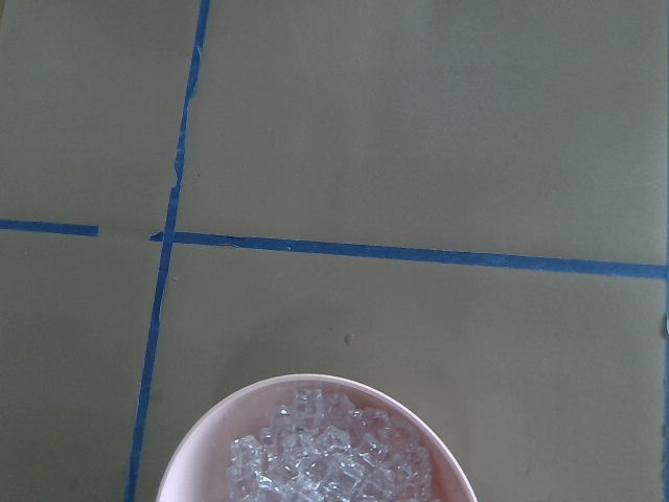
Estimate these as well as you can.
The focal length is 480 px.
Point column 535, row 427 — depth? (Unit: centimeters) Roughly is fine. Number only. 35
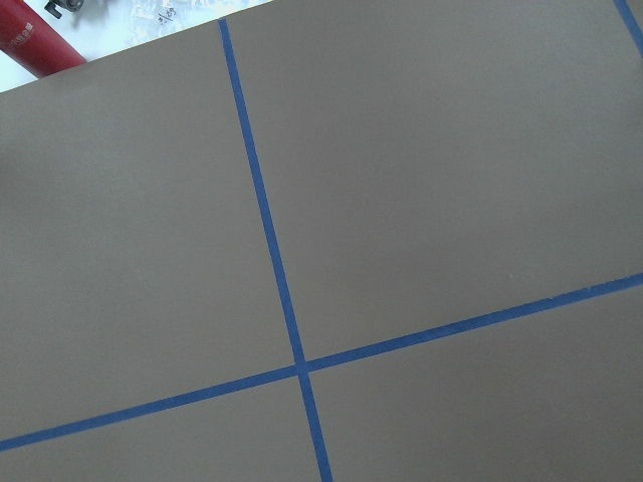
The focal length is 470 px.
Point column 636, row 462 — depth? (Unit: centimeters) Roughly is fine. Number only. 38
